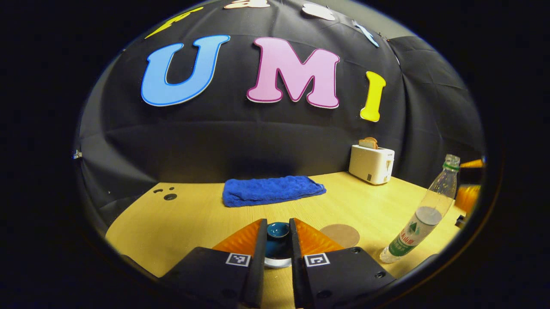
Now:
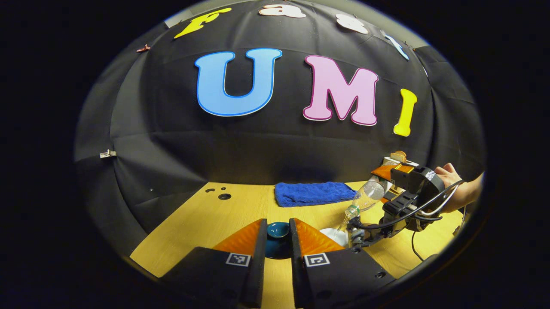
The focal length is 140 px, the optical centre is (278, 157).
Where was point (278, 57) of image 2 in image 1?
[225, 41]
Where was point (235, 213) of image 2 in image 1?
[180, 215]
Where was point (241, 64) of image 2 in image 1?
[187, 52]
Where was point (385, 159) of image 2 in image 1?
[353, 147]
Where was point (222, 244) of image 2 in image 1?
on the gripper
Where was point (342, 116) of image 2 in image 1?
[295, 98]
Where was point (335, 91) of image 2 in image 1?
[286, 70]
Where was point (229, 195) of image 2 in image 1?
[175, 196]
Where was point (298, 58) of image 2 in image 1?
[247, 41]
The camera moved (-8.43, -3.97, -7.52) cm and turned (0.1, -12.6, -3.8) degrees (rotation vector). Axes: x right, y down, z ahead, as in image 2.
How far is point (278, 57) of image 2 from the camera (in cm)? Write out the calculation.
In image 1: (225, 41)
Lens distortion: too large to triangulate
Estimated depth ≈ 38.0 cm
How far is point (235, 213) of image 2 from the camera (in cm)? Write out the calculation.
In image 1: (180, 215)
Lens distortion: too large to triangulate
Estimated depth ≈ 40.2 cm
